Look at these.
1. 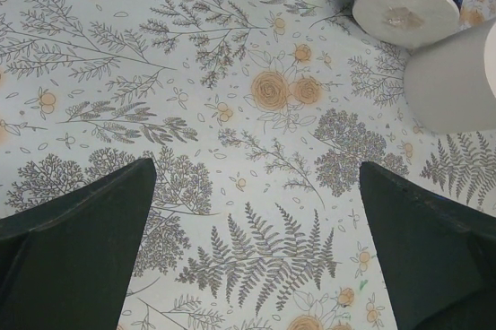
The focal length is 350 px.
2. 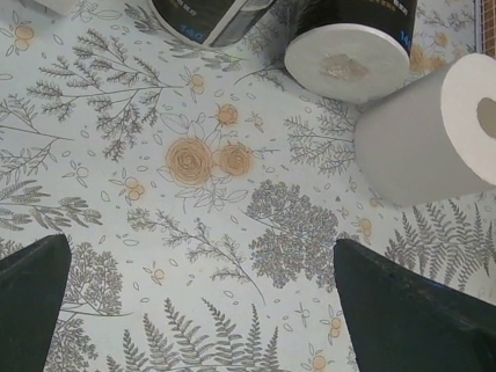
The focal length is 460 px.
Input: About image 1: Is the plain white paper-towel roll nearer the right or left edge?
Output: right
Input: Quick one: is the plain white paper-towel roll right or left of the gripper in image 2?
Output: right
